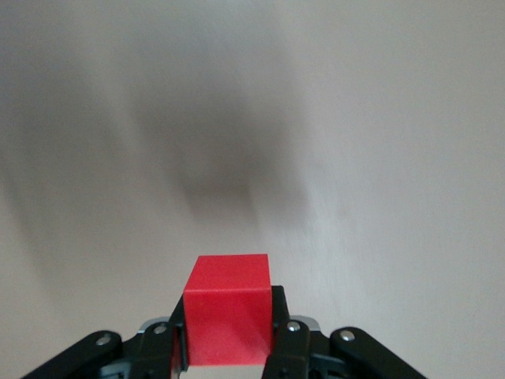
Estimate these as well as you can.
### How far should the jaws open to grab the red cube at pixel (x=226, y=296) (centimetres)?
3.5 centimetres

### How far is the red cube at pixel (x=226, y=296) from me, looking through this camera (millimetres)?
119 millimetres

